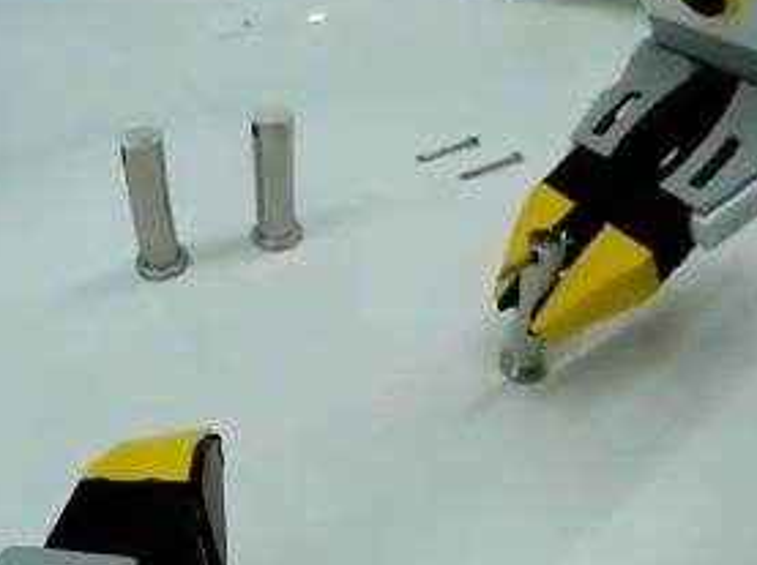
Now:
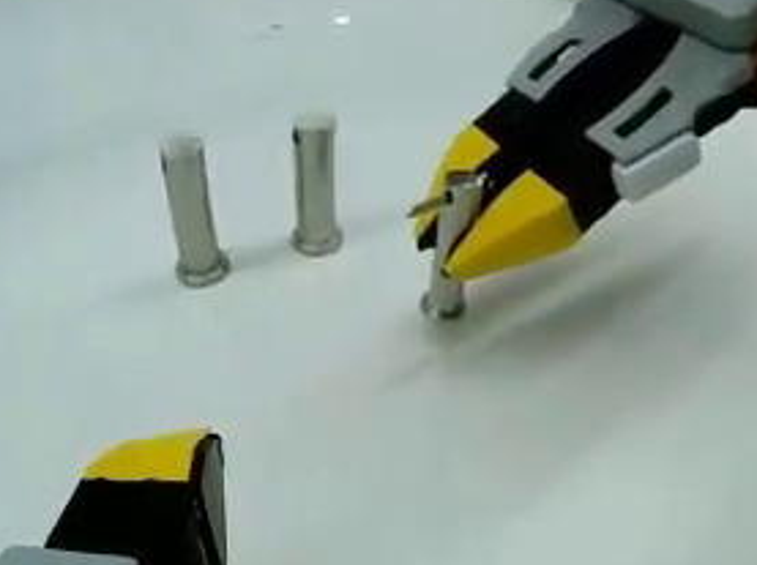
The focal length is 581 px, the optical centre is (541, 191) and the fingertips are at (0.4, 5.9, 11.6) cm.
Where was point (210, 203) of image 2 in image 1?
[169, 195]
